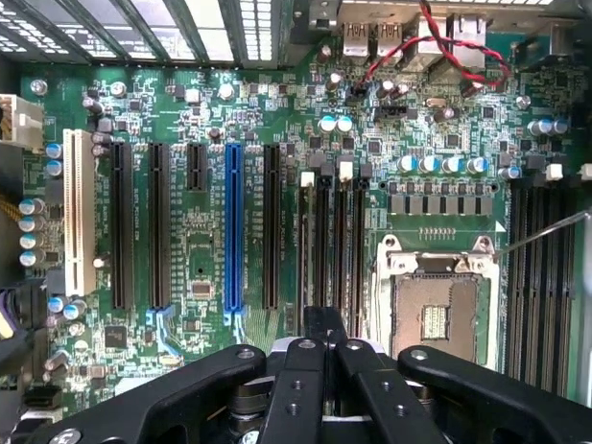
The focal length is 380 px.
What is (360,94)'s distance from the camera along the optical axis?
0.646ft

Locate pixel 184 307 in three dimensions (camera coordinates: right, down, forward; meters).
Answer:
(-0.063, 0.048, 0.211)

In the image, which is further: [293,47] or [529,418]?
[293,47]

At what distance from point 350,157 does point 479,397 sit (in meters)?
0.140

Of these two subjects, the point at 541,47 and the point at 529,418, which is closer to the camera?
the point at 529,418

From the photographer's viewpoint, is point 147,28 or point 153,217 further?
point 153,217

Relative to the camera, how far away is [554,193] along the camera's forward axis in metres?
0.217

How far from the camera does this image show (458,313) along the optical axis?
0.721ft

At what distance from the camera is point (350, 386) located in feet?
0.323

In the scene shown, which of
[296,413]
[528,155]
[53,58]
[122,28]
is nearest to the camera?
[296,413]

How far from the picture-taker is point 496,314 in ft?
0.730

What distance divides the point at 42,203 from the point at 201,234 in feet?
0.286

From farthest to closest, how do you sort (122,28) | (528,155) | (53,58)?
(528,155) → (53,58) → (122,28)

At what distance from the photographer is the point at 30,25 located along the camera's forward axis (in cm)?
16.1

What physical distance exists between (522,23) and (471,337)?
173mm

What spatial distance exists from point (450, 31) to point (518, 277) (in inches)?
5.60

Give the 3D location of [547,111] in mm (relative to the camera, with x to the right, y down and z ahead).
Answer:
(147, -65, 221)

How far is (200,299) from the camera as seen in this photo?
0.694ft

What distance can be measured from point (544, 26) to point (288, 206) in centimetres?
16.3

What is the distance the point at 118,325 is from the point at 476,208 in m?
0.211

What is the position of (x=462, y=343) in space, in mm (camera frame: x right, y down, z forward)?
(98, 72, 221)

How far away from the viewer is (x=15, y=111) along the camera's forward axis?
0.178m

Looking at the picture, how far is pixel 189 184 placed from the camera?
0.199 metres
